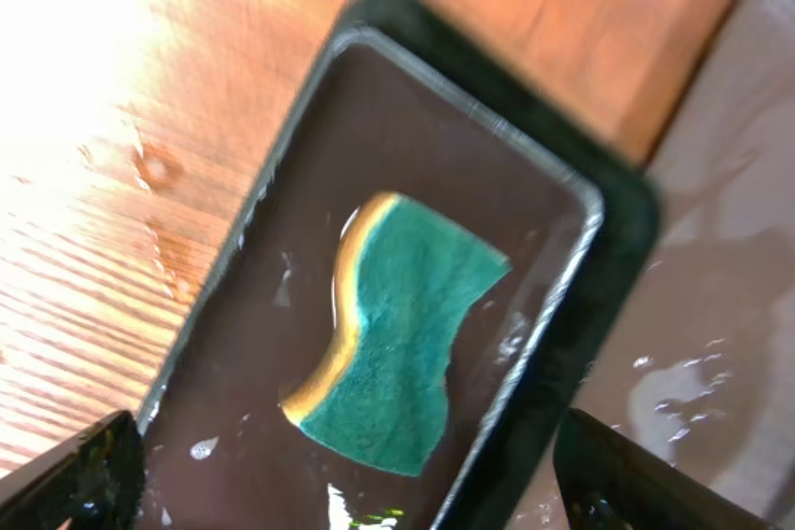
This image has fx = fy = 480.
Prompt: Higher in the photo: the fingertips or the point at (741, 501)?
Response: the fingertips

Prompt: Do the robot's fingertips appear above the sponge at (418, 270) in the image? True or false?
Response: false

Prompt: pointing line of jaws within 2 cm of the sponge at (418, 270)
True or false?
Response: false

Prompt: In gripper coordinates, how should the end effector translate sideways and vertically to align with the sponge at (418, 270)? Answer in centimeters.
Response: right 3.0 cm; down 2.0 cm

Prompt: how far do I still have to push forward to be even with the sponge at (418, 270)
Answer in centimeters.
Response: 11.4 cm

